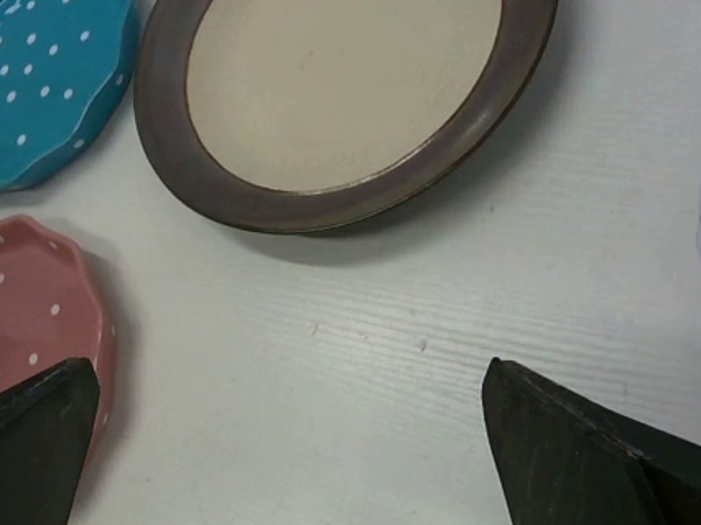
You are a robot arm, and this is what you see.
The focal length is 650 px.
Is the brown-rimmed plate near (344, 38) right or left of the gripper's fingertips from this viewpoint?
right
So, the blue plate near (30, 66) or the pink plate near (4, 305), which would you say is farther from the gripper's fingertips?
blue plate
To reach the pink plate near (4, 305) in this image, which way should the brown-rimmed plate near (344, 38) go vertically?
down
